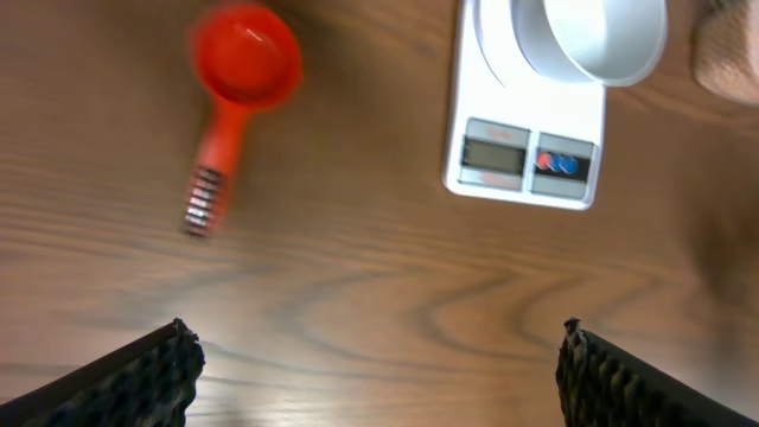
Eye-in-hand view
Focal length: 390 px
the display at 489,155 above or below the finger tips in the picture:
above
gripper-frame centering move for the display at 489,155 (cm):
right: 8.9 and down: 2.6
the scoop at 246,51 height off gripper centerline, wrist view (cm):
up: 5.6
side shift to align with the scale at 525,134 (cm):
right: 12.3
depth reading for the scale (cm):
33.1
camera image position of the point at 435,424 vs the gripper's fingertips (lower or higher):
lower
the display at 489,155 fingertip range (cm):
25.7
